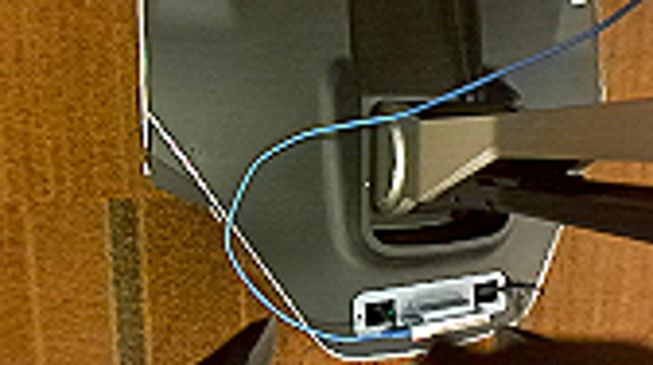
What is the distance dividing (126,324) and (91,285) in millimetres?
96

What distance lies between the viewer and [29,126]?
58.4cm

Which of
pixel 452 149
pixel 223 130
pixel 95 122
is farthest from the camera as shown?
pixel 95 122

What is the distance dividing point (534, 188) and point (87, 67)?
68.4cm

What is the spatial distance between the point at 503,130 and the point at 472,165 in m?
0.04

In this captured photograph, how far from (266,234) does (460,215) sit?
281 mm

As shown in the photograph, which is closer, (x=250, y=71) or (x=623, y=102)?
(x=623, y=102)

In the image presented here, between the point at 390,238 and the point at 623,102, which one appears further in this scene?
the point at 390,238

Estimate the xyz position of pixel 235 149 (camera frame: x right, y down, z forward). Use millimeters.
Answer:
(-98, -36, 378)

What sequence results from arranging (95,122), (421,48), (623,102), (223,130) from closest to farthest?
(623,102), (223,130), (421,48), (95,122)

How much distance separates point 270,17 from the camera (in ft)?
1.29

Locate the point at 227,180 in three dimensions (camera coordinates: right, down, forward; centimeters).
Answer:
(-10.5, -0.2, 37.5)

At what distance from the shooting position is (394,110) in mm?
361

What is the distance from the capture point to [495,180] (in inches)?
10.96

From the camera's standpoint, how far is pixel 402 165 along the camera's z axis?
34.0 cm

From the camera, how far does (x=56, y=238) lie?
2.007 feet

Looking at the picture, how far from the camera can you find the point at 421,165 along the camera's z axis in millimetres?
319

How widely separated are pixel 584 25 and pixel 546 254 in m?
0.35

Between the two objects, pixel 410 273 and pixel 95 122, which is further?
pixel 95 122

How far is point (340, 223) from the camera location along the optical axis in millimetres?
405

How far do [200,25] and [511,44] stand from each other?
0.41 metres

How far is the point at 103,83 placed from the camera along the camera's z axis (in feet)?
1.99

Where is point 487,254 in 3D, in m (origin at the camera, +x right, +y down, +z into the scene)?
(0.219, 0.097, 0.477)
